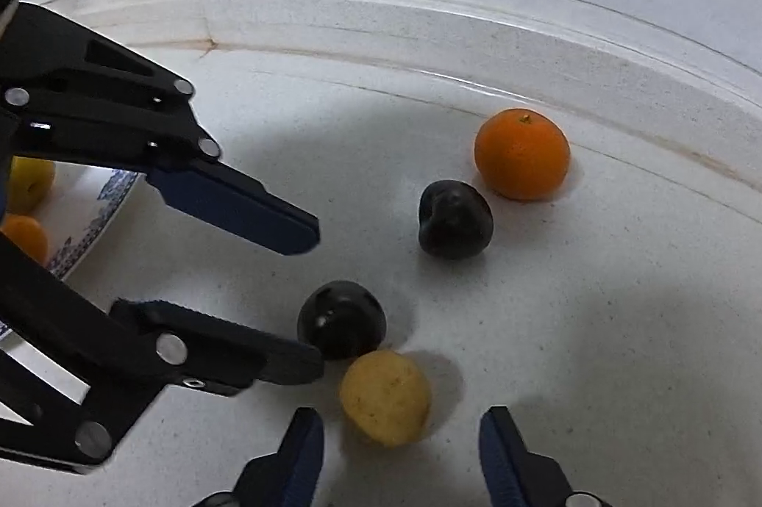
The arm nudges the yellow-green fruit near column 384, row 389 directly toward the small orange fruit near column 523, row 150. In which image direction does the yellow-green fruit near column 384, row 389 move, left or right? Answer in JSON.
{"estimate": "right"}
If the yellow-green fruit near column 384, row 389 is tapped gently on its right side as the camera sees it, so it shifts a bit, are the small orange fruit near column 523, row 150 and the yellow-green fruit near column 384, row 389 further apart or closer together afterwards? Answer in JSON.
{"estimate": "further apart"}
